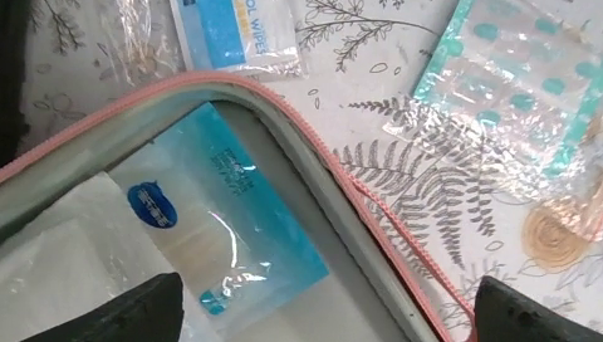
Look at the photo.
camera to the point at 508,337 distance pls
Roughly is fine. Spell it out.
one hundred fifteen millimetres

camera to the point at 425,25 distance pls
Roughly is fine. Spell it out.
two hundred sixty-four millimetres

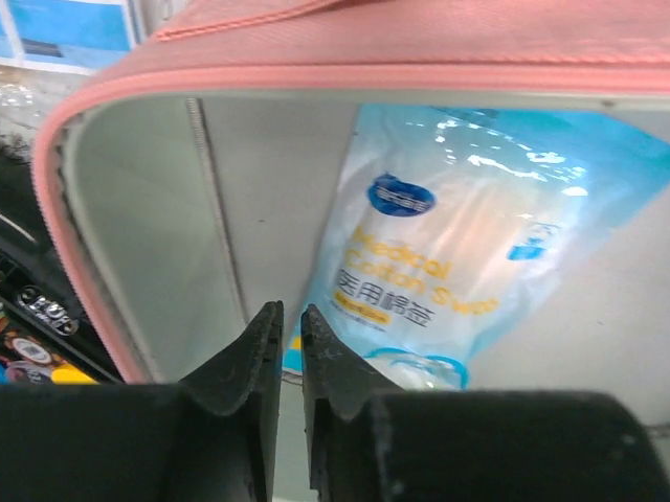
camera to the point at 501,304 distance pls
Roughly is fine. Spell it out.
one hundred eighty-seven millimetres

camera to the point at 565,290 distance pls
Roughly is fine. Spell it out.
one hundred ninety-five millimetres

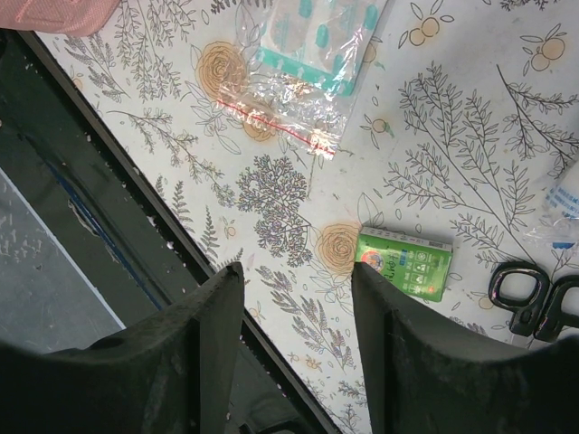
camera to the point at 482,326 distance pls
Roughly is fine. Spell it out.
two hundred fifty-two millimetres

camera to the point at 260,313 distance pls
Roughly is fine. Spell it out.
three hundred twenty-six millimetres

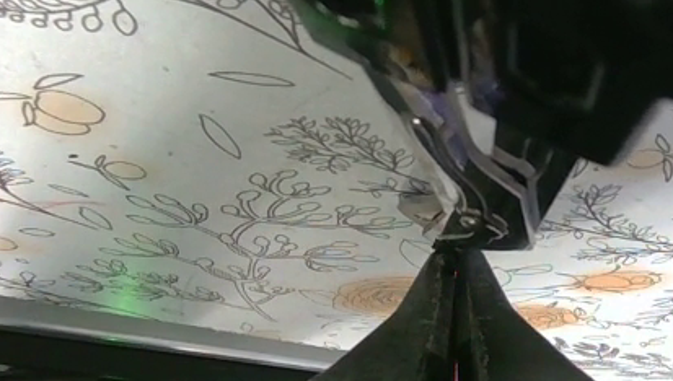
camera to the point at 204,140 distance pls
Roughly is fine. Spell it out.
one hundred seventeen millimetres

camera to the point at 587,12 distance pls
Roughly is fine. Spell it out.
sixty-nine millimetres

